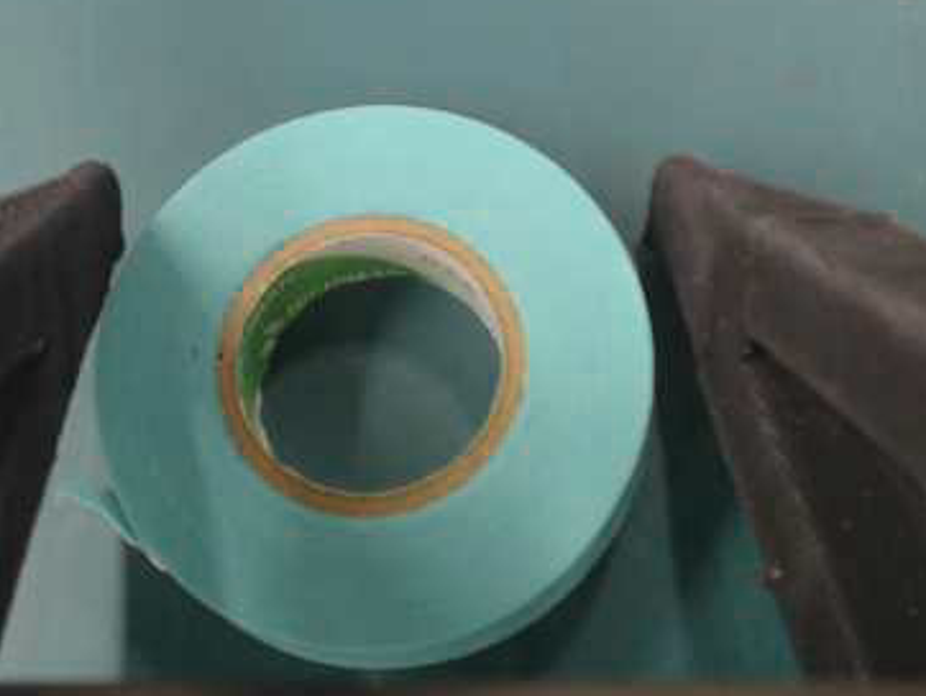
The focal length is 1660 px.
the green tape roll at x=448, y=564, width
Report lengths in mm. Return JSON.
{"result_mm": 52}

